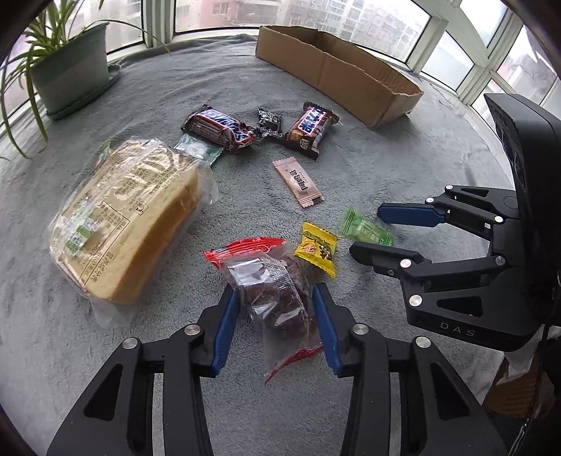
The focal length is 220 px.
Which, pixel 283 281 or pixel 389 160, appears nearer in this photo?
pixel 283 281

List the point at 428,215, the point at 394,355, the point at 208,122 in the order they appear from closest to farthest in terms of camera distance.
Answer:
the point at 394,355 → the point at 428,215 → the point at 208,122

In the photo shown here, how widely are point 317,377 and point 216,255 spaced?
0.318 feet

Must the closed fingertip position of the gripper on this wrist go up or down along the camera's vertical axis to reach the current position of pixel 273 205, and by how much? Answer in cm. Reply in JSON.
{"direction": "up", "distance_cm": 5.5}

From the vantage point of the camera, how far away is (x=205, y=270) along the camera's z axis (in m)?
0.127

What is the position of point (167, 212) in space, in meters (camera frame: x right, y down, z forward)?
(-0.061, -0.012, 0.110)

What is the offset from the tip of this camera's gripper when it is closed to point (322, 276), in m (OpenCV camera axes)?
(0.030, -0.006, 0.009)

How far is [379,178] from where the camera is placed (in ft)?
0.636

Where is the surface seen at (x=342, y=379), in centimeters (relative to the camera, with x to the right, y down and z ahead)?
(4.3, 9.5, 11.2)

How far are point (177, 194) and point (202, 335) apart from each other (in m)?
0.078

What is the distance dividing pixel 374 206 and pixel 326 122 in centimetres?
9.3

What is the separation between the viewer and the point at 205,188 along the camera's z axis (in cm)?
14.2

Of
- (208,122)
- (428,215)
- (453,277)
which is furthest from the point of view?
(208,122)

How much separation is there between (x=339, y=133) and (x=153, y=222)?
0.663ft

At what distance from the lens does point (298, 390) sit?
105 millimetres

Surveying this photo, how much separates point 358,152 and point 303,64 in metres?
0.162

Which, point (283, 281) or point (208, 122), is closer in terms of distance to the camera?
point (283, 281)

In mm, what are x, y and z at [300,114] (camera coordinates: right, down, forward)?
(27, -131, 212)

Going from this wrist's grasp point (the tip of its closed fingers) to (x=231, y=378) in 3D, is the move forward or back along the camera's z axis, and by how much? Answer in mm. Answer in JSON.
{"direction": "back", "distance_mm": 28}

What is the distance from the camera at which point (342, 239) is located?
0.509 feet

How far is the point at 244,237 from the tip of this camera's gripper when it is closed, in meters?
0.040

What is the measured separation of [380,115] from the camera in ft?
0.693

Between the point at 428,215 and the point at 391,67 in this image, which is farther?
the point at 391,67

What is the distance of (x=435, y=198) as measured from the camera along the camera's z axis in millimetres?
135

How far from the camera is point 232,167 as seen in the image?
0.165 m

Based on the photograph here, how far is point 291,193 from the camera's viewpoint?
0.540ft

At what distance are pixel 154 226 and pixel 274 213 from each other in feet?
0.270
